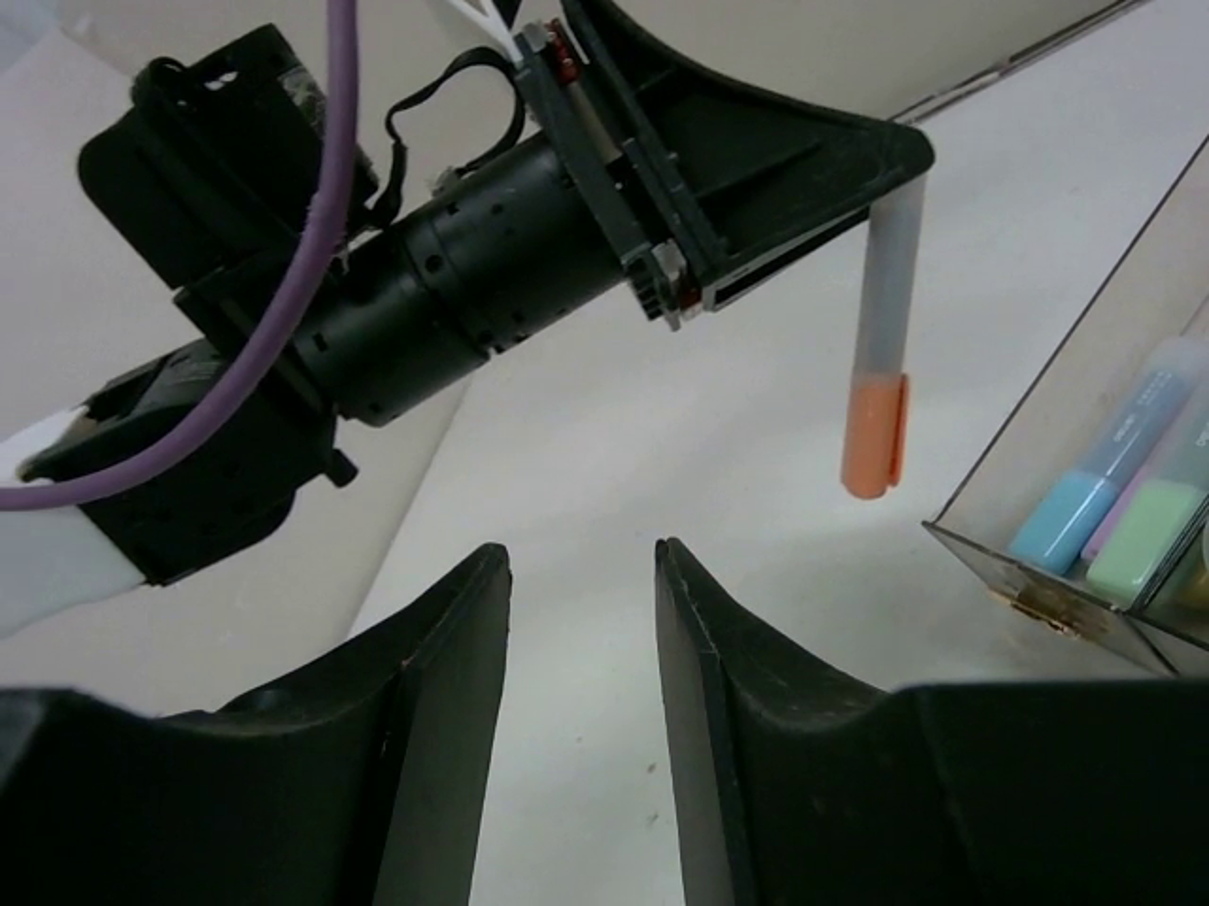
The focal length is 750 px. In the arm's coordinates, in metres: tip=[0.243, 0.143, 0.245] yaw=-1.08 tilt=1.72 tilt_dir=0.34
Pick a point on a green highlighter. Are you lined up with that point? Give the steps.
Green highlighter: at (1174, 491)
Going straight down, the gripper lands at: (1068, 886)
Offset right in the picture ~ 0.099 m
Offset up in the picture ~ 0.086 m
Picture right, in the arm's axes = (cos(yaw), sin(yaw)) = (cos(-1.08), sin(-1.08)) = (0.471, -0.882)
Picture up, in the arm's axes = (-sin(yaw), cos(yaw)) = (0.882, 0.471)
Move = offset right * picture right + offset up * picture up = 0.099 * (0.471, -0.882) + 0.086 * (0.882, 0.471) = (0.122, -0.047) m
New position = tip + move = (0.243, 0.143) + (0.122, -0.047) = (0.365, 0.096) m
Length of the move = sqrt(0.122**2 + (-0.047)**2) = 0.131 m
Lined up (within 0.02 m)? 0.131 >= 0.02, so no
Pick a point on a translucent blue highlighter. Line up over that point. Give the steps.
Translucent blue highlighter: at (1051, 538)
Going straight down, the gripper lands at: (1068, 886)
Offset right in the picture ~ 0.058 m (as if seen from straight overhead; perspective puts the point's pixel left of the landing spot)
Offset up in the picture ~ 0.108 m
Picture right, in the arm's axes = (cos(yaw), sin(yaw)) = (cos(-1.08), sin(-1.08)) = (0.471, -0.882)
Picture up, in the arm's axes = (-sin(yaw), cos(yaw)) = (0.882, 0.471)
Move = offset right * picture right + offset up * picture up = 0.058 * (0.471, -0.882) + 0.108 * (0.882, 0.471) = (0.123, 0.000) m
New position = tip + move = (0.243, 0.143) + (0.123, 0.000) = (0.366, 0.143) m
Length of the move = sqrt(0.123**2 + 0.000**2) = 0.123 m
Lined up already (within 0.02 m)? 0.123 >= 0.02, so no
